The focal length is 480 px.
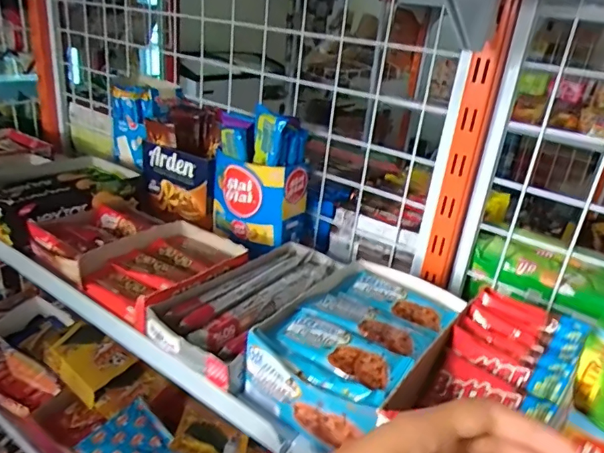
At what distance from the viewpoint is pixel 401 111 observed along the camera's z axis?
7.256 ft

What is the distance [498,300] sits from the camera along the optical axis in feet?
1.641

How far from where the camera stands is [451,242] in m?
0.566

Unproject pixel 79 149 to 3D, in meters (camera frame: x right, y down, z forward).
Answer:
(-0.483, -0.167, 1.052)

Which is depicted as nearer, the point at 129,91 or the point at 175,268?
the point at 175,268

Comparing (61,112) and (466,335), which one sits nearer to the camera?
(466,335)

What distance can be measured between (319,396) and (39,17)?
2.996 ft

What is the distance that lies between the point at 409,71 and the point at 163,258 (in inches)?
72.51

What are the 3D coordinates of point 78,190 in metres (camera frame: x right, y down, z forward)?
(-0.318, -0.052, 0.689)

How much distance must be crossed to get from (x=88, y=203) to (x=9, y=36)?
1.680 feet

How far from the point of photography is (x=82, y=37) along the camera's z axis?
3.196ft

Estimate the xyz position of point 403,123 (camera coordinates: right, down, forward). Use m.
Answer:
(0.475, -0.482, 2.250)

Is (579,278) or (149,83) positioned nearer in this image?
(579,278)

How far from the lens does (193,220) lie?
2.323ft

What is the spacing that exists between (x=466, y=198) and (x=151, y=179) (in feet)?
1.530

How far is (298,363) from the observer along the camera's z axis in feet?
1.304

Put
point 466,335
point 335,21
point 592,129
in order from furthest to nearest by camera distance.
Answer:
point 335,21
point 592,129
point 466,335

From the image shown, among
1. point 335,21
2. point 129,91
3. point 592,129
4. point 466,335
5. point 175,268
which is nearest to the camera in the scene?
point 466,335

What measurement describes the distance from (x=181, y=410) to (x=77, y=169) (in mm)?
453

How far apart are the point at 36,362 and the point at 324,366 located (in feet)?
2.231

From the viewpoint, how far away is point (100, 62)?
1.035 meters

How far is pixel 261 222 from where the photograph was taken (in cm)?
64.1

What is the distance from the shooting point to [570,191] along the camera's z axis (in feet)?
6.350
